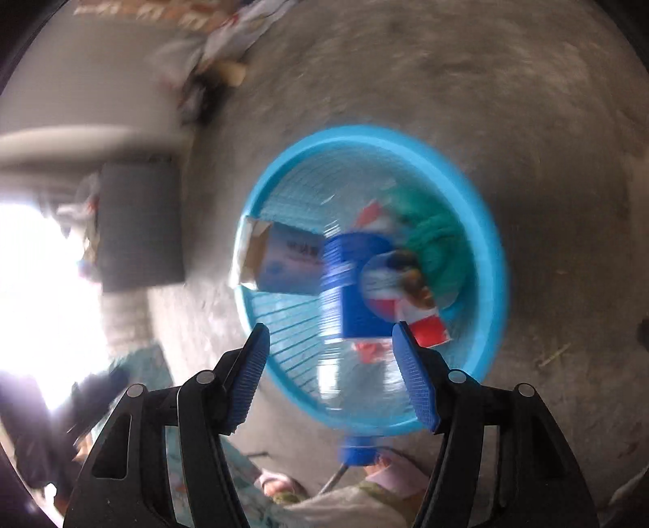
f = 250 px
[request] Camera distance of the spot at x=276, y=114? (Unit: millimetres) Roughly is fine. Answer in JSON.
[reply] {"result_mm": 497}
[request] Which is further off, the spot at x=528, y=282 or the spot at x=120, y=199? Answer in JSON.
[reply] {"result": "spot at x=120, y=199"}
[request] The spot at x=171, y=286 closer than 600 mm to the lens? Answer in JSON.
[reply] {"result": false}
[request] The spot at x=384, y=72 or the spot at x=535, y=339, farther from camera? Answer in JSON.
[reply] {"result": "spot at x=384, y=72"}
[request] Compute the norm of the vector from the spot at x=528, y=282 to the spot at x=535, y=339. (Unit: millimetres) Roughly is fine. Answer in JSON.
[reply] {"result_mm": 79}
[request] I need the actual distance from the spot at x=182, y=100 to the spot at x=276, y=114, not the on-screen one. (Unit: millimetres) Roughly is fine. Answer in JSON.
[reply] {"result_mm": 496}
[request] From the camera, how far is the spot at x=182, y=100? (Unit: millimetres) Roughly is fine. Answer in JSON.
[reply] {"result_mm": 634}
